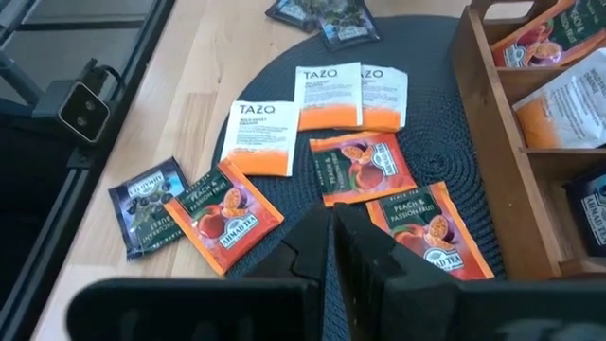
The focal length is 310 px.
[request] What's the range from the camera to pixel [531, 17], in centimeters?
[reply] 27.9 cm.
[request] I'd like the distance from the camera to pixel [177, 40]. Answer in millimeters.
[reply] Maybe 369 mm.
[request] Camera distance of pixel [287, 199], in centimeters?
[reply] The camera is 25.2 cm from pixel [287, 199].
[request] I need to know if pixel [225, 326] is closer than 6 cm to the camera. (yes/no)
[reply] Yes.
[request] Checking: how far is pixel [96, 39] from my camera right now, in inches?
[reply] Maybe 62.9 in.
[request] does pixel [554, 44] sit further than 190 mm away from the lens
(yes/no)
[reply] Yes.
